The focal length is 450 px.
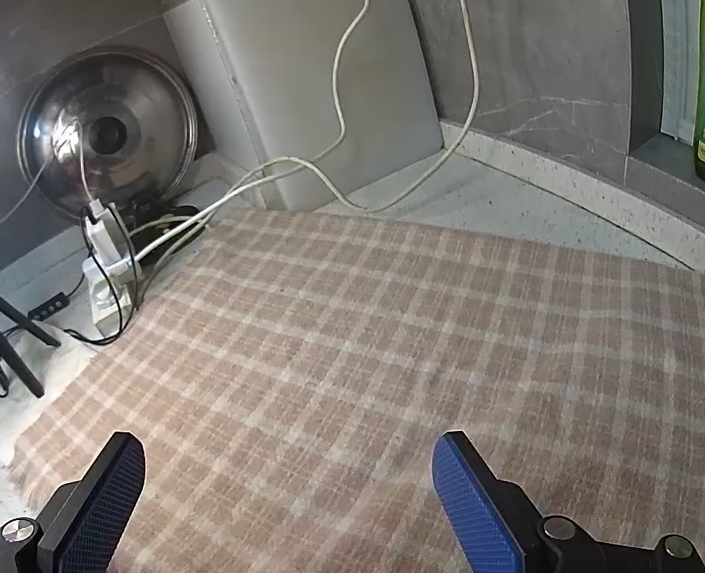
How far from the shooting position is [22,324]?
43.9 cm

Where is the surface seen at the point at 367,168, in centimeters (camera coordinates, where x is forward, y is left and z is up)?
(62.7, -2.4, 16.7)

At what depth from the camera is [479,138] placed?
2.005ft

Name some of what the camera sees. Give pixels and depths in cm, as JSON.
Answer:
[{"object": "cloth", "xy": [446, 387], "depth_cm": 34.3}]

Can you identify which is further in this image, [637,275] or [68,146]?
[68,146]

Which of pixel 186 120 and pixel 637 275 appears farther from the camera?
pixel 186 120

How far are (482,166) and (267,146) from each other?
0.304 metres

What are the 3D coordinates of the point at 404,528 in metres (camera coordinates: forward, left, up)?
(0.251, -0.036, -0.148)

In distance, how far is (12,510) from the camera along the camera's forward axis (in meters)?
0.308

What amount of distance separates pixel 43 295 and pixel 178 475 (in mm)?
478

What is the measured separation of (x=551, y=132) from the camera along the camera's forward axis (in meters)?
0.507

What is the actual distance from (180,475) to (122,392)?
0.429 feet

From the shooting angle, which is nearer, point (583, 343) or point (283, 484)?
point (283, 484)

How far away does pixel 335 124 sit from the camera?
57.2 cm

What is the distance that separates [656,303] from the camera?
0.347 meters

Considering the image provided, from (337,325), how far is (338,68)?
336mm

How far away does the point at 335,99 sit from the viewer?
55.6 cm

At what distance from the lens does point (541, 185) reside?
1.809 ft
